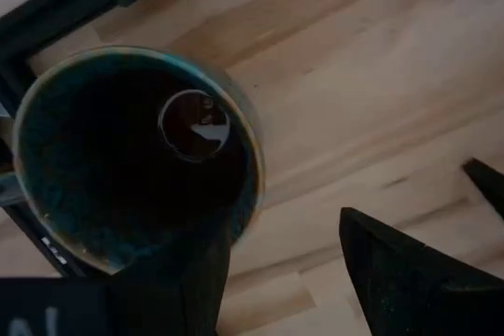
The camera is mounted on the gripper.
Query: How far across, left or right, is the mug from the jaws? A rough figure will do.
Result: Left: 91 millimeters
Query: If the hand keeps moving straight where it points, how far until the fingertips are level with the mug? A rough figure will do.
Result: 85 millimeters
